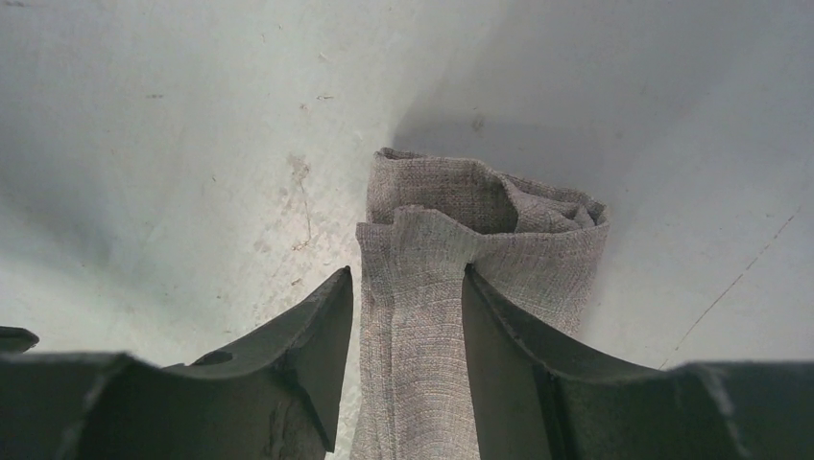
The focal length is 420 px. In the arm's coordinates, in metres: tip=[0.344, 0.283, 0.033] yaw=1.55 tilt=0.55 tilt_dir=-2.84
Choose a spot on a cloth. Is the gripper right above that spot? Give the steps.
Cloth: at (459, 215)
Spot straight below the gripper: (406, 277)
Error right in the picture ≈ 0.017 m
Error up in the picture ≈ 0.024 m
Picture right, in the arm's axes = (cos(yaw), sin(yaw)) = (cos(1.55), sin(1.55)) = (0.021, 1.000)
Picture up, in the arm's axes = (-sin(yaw), cos(yaw)) = (-1.000, 0.021)
Move = error right × picture right + error up × picture up = 0.017 × (0.021, 1.000) + 0.024 × (-1.000, 0.021) = (-0.024, 0.018) m
Goal = tip + move = (0.344, 0.283) + (-0.024, 0.018) = (0.320, 0.301) m
Distance to move = √((-0.024)² + 0.018²) = 0.030 m
Lined up (within 0.02 m)? 0.030 ≥ 0.02, so no
